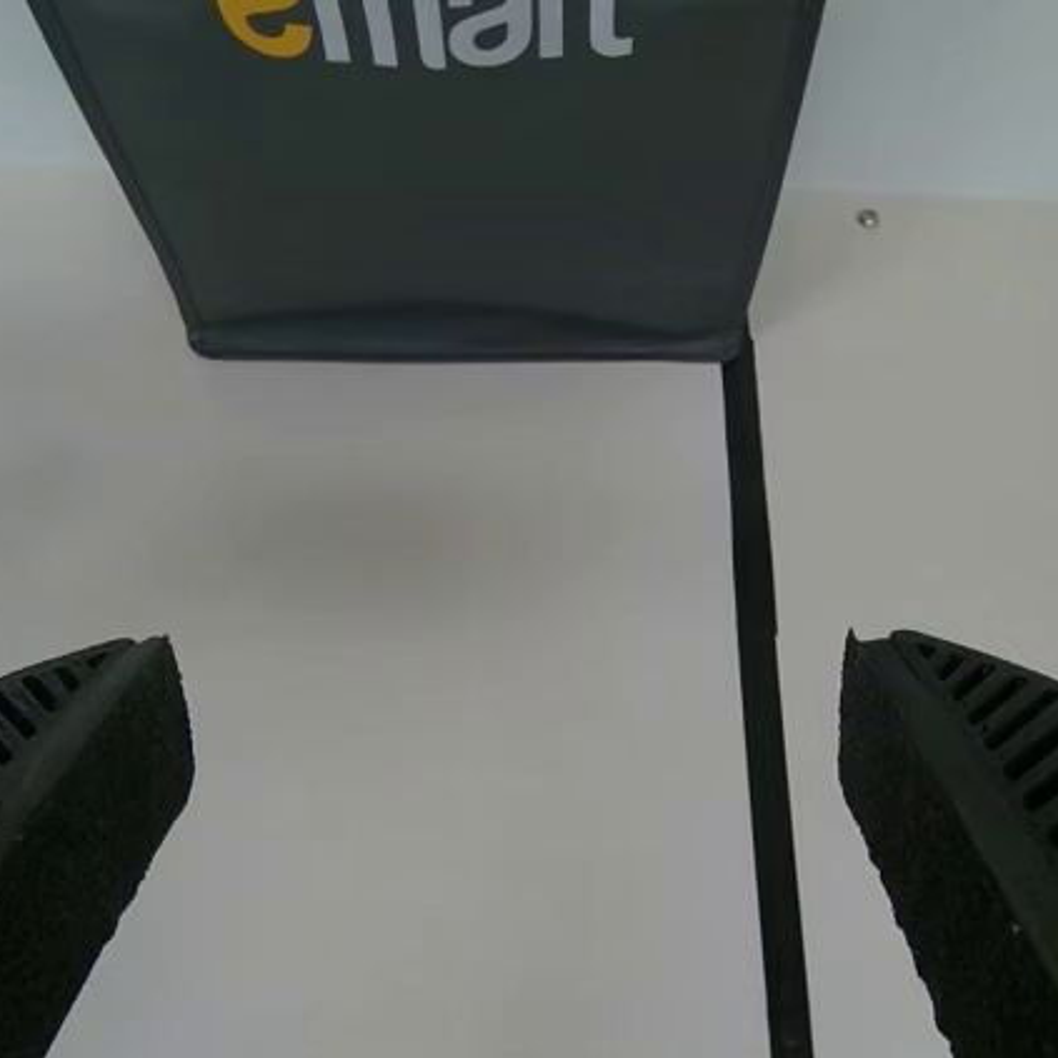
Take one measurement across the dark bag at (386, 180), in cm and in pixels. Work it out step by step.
Real size ≈ 28.9 cm
Edge pixels: (121, 180), (779, 180)
Size in pixels = 779 - 121 = 658 px
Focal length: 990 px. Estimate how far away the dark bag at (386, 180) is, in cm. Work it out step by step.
Distance from the camera = focal length * real size / size in pixels = 990 * 28.9 / 658 = 43.5 cm
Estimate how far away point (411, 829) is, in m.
0.424
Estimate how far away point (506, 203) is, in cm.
43.0
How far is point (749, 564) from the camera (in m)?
0.487
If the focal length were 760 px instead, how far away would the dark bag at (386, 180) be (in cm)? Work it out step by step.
Distance from the camera = focal length * real size / size in pixels = 760 * 28.9 / 658 = 33.4 cm
